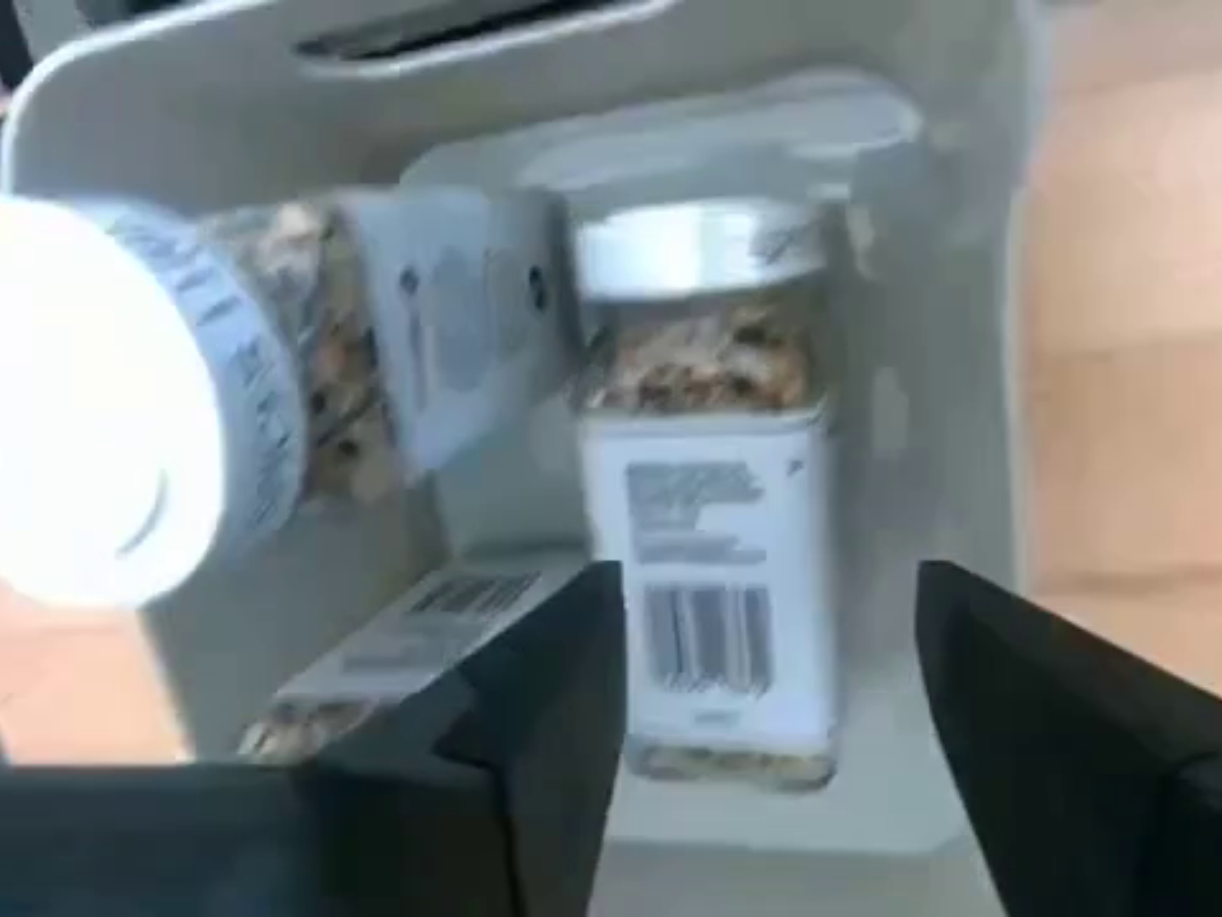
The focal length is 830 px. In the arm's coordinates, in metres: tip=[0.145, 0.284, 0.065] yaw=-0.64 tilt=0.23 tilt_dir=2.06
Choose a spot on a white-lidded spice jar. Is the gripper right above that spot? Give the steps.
White-lidded spice jar: pixel (703, 393)
Spot straight below the gripper: (787, 548)
Offset right in the picture ≈ -0.014 m
Offset up in the picture ≈ 0.024 m
Picture right, in the arm's axes = (cos(yaw), sin(yaw)) = (cos(-0.64), sin(-0.64)) = (0.802, -0.597)
Picture up, in the arm's axes = (-sin(yaw), cos(yaw)) = (0.597, 0.802)
Move = offset right × picture right + offset up × picture up = -0.014 × (0.802, -0.597) + 0.024 × (0.597, 0.802) = (0.003, 0.028) m
Goal = tip + move = (0.145, 0.284) + (0.003, 0.028) = (0.148, 0.312) m
Length of the move = √(0.003² + 0.028²) = 0.028 m
Lined up (within 0.02 m)? 0.028 ≥ 0.02, so no
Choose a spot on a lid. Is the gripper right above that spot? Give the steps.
Lid: pixel (87, 385)
Spot straight below the gripper: (787, 548)
Offset right in the picture ≈ -0.064 m
Offset up in the picture ≈ 0.034 m
Picture right, in the arm's axes = (cos(yaw), sin(yaw)) = (cos(-0.64), sin(-0.64)) = (0.802, -0.597)
Picture up, in the arm's axes = (-sin(yaw), cos(yaw)) = (0.597, 0.802)
Move = offset right × picture right + offset up × picture up = -0.064 × (0.802, -0.597) + 0.034 × (0.597, 0.802) = (-0.031, 0.065) m
Goal = tip + move = (0.145, 0.284) + (-0.031, 0.065) = (0.114, 0.349) m
Length of the move = √((-0.031)² + 0.065²) = 0.072 m
Lined up (within 0.02 m)? 0.072 ≥ 0.02, so no
